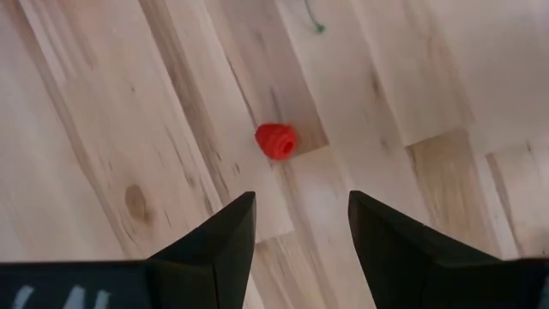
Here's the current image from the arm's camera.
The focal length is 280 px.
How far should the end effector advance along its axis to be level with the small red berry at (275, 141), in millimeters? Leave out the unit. 68
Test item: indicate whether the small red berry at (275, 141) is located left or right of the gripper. left
